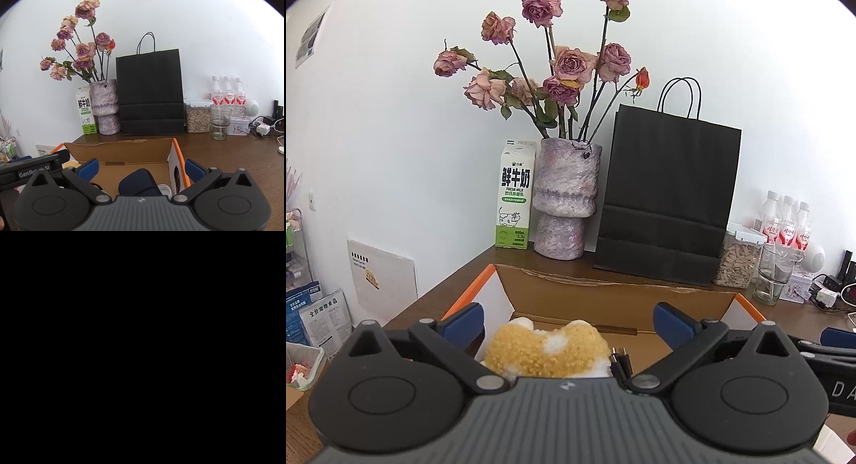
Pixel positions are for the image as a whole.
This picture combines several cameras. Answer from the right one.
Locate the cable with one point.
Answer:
[621, 361]

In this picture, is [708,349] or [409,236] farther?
[409,236]

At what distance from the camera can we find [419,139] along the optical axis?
2.158ft

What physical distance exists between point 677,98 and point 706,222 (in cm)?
28.3

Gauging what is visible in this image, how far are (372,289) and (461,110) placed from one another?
0.795 m

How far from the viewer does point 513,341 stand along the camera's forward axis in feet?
0.650

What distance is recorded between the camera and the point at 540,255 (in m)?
0.566

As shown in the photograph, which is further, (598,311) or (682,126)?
(682,126)

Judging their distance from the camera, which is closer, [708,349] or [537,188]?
[708,349]

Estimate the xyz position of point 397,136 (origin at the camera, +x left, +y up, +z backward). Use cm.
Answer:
(54.3, 32.2, -66.9)

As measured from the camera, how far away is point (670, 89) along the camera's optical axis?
498 mm

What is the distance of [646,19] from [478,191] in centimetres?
62.1

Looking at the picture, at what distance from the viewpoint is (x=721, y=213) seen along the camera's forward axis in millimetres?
456

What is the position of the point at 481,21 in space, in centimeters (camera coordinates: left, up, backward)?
(24.5, 60.2, -52.7)

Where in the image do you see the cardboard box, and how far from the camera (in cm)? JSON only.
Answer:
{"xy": [606, 291], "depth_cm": 31.7}

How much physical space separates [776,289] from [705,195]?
26.1 cm

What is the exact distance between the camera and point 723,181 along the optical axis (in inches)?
17.32

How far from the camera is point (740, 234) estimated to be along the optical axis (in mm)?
458

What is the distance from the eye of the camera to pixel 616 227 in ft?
1.668
